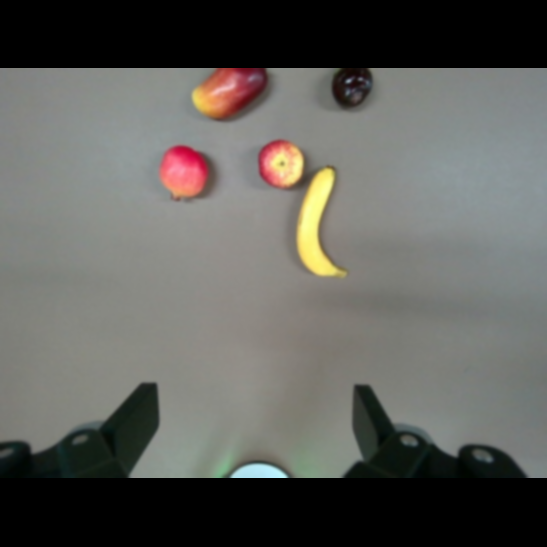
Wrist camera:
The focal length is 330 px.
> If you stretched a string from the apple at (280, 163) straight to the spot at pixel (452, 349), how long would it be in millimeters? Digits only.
469
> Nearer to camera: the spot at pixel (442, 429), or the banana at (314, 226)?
banana at (314, 226)
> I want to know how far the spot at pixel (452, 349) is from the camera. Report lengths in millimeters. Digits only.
626
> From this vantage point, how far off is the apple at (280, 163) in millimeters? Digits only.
503
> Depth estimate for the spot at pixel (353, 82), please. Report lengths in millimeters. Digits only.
484
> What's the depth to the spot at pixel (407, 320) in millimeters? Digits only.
617
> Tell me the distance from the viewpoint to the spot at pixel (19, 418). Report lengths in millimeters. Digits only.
714
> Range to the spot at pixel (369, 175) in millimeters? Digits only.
561
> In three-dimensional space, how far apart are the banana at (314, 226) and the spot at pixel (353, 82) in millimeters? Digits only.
219
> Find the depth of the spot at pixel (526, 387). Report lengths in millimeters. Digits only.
637
